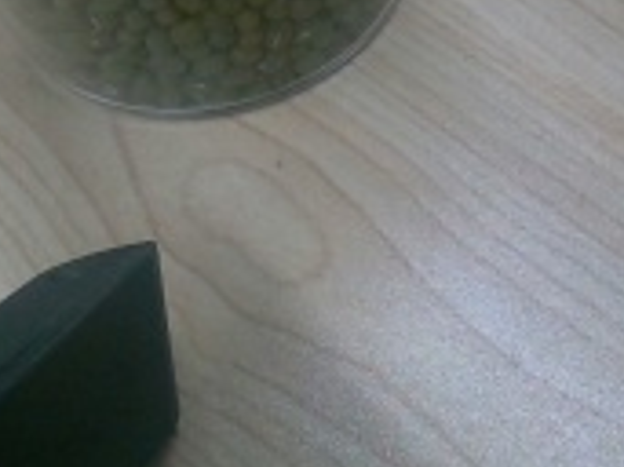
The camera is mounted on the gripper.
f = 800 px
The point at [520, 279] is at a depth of 99 millimeters.
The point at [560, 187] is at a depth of 103 millimeters.
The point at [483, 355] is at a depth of 95 millimeters.
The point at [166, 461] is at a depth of 98 millimeters.
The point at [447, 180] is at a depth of 107 millimeters.
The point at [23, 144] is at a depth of 126 millimeters.
